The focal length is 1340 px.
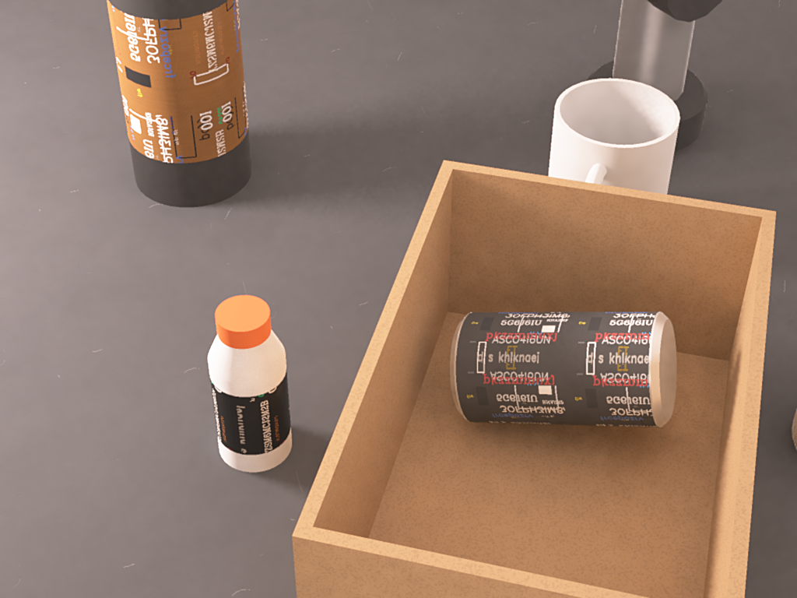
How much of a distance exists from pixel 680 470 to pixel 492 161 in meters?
0.328

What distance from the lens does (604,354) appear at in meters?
0.748

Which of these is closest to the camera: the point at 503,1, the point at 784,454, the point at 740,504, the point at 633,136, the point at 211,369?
the point at 740,504

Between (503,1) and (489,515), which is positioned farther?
(503,1)

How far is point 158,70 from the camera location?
90.6cm

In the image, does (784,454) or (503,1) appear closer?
(784,454)

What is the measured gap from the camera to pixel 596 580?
731 mm

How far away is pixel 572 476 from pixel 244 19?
0.584m

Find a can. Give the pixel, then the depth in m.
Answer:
(565, 368), 0.755 m

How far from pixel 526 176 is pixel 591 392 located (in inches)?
5.64

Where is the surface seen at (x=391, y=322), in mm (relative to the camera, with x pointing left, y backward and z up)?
(4, -713, -13)

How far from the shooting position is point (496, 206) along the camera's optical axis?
0.827 m

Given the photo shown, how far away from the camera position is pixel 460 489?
779mm

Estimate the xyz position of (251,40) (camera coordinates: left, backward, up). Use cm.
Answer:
(12.7, -116.0, 22.3)

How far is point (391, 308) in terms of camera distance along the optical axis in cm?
72.1

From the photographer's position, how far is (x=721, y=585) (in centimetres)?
61.7

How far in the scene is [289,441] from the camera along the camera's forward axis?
2.618 feet

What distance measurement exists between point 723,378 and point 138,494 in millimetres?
369
